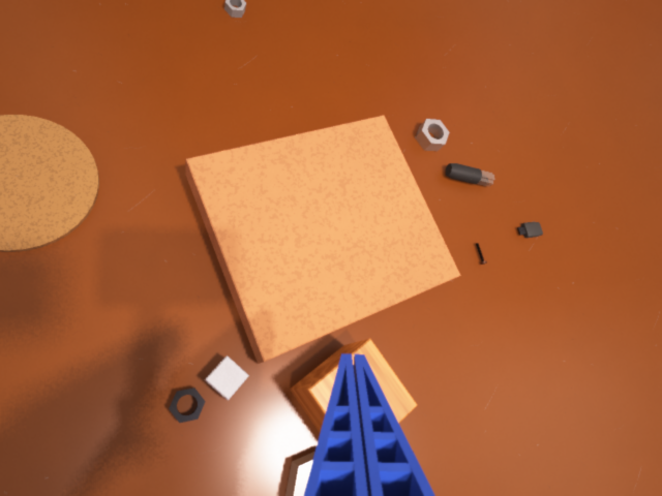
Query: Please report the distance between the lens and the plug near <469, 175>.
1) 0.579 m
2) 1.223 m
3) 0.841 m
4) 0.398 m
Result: 4) 0.398 m
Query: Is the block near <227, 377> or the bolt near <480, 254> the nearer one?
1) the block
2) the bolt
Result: 1) the block
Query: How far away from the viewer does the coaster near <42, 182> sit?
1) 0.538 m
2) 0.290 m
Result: 2) 0.290 m
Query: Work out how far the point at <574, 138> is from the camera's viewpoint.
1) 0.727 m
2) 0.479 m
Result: 2) 0.479 m
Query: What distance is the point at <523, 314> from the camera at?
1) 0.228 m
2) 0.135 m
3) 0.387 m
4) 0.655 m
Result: 3) 0.387 m
